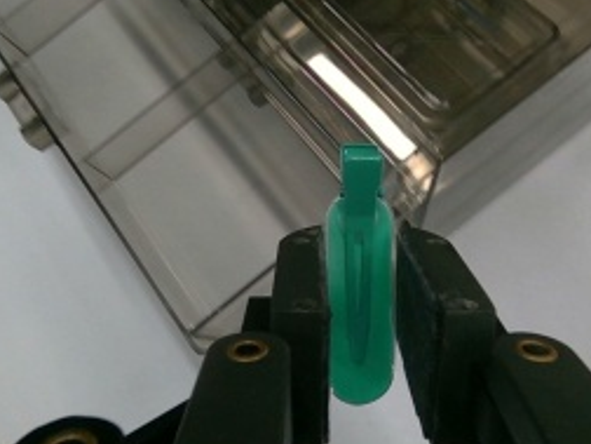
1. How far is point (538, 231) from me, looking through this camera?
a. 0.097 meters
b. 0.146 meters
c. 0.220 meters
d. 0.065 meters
c. 0.220 meters
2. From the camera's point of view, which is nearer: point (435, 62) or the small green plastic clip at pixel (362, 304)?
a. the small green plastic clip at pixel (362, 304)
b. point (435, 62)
a. the small green plastic clip at pixel (362, 304)
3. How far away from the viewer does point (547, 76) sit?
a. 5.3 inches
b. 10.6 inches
a. 5.3 inches
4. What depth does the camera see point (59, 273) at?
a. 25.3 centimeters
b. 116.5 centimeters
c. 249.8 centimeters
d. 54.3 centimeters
a. 25.3 centimeters
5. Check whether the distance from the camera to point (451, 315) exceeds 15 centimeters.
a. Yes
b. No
b. No
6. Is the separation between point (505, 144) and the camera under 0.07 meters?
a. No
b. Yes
a. No
